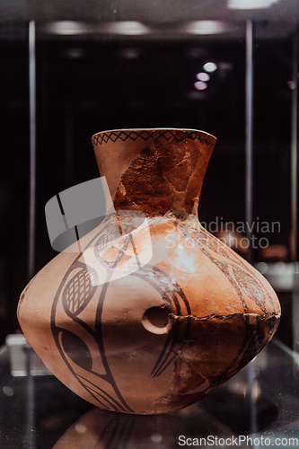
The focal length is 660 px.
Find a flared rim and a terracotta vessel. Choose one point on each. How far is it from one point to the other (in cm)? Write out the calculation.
Flared rim: pixel (153, 130), depth ≈ 74.7 cm
Terracotta vessel: pixel (150, 295), depth ≈ 68.3 cm
Gap across the image ≈ 18.0 cm
Depth gap = 74.7 - 68.3 = 6.4 cm
Total distance = √(gap across the image² + depth gap²) = √(18.0² + 6.4²) = 19.1 cm
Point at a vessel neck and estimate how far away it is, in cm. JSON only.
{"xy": [154, 169], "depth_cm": 75.6}
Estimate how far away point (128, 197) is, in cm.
76.6
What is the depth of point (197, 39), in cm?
101.4
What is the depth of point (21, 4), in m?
0.953
